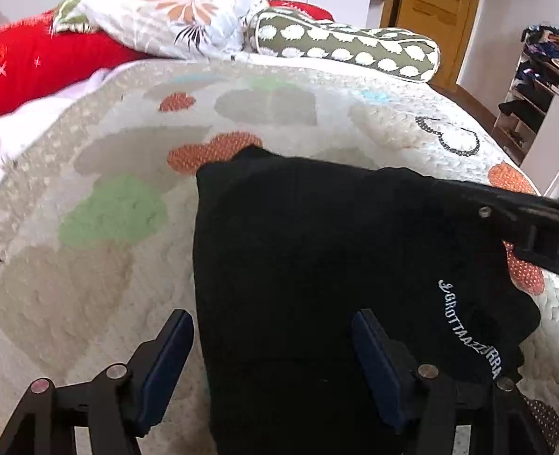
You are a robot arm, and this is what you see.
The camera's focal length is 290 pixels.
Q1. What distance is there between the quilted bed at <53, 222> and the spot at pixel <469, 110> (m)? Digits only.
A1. 2.952

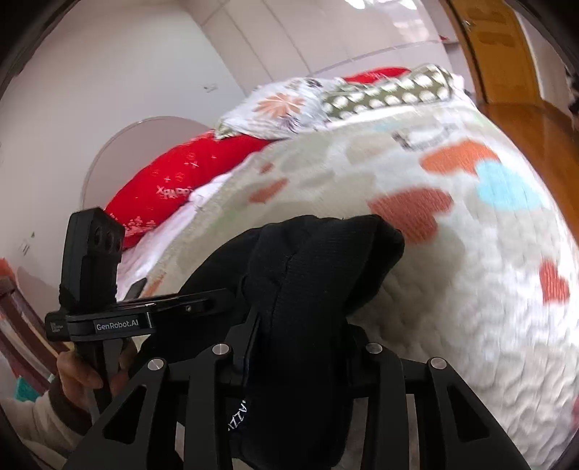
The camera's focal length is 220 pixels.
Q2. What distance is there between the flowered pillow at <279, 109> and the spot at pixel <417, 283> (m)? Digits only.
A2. 0.757

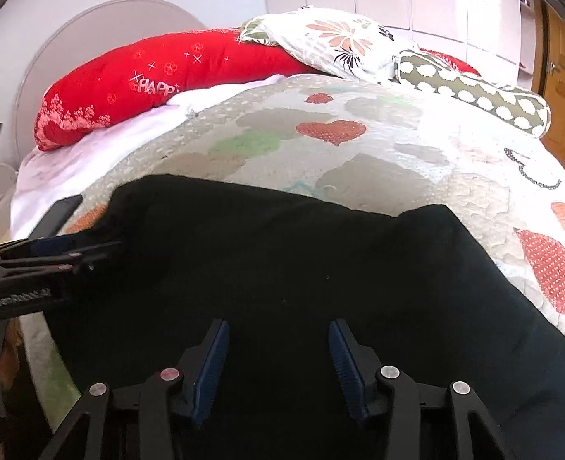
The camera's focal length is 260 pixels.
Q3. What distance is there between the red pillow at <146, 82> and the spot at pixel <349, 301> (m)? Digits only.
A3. 0.758

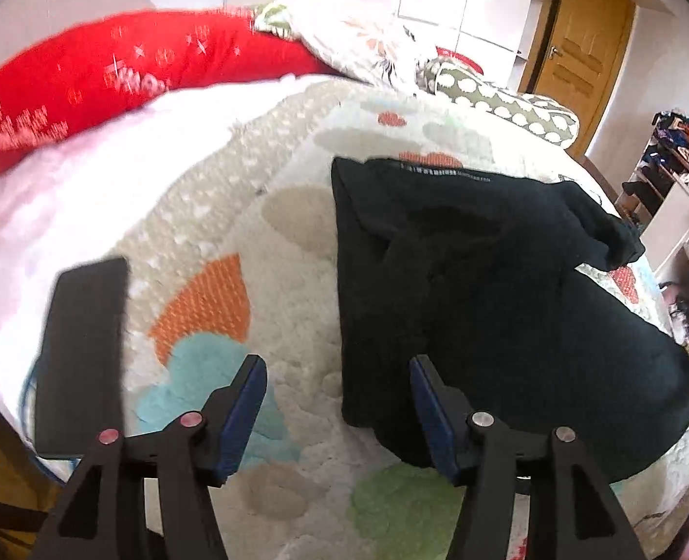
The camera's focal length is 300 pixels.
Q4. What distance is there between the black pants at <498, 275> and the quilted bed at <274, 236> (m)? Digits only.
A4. 0.186

